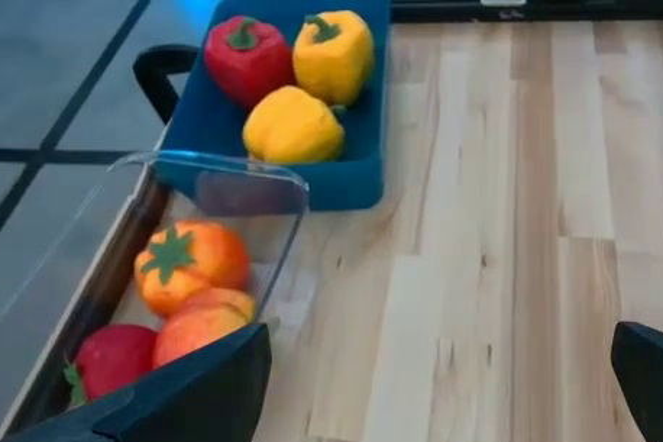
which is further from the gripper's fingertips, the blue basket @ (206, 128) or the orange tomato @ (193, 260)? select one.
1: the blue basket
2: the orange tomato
1
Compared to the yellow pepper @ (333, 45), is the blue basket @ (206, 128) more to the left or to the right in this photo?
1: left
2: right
1
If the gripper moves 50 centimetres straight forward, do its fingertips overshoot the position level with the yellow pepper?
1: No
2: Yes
2
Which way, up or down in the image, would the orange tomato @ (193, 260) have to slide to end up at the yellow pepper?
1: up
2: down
1
